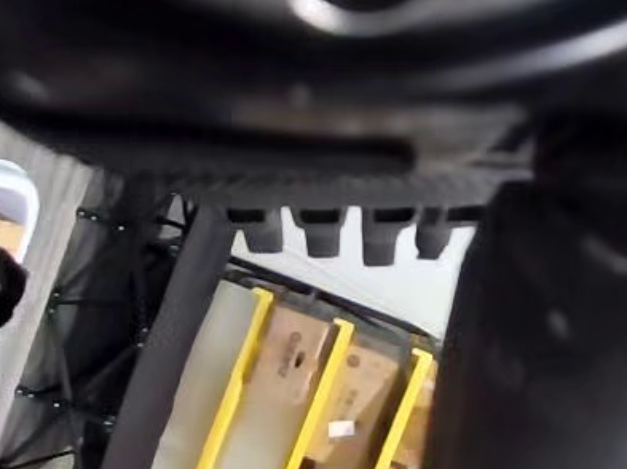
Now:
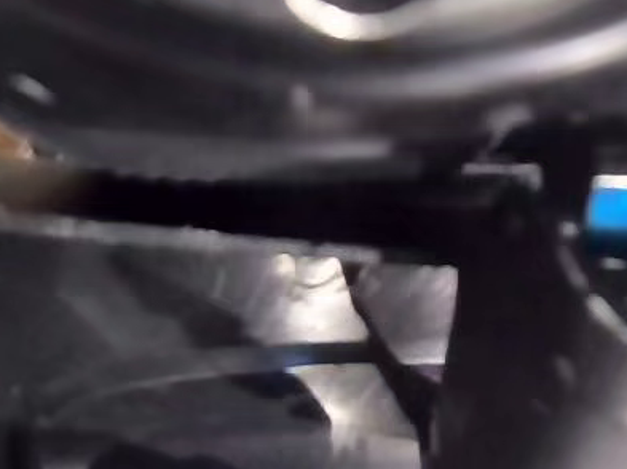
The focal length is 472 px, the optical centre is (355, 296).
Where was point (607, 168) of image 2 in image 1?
moved
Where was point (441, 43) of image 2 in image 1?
moved
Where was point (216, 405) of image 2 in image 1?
out of view
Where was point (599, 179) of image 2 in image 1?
moved
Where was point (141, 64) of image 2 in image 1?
on the gripper
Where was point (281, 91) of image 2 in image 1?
moved
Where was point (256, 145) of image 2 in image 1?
moved
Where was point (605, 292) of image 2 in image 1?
moved
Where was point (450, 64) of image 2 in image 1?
moved
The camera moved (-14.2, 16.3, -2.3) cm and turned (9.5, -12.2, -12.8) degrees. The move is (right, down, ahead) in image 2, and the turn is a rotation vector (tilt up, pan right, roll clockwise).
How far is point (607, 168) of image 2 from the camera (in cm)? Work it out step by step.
Match in image 1: it moved, so can't triangulate
Depth ≈ 5.2 cm
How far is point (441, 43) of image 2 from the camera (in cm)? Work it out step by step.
Match in image 1: it moved, so can't triangulate
Depth ≈ 4.6 cm
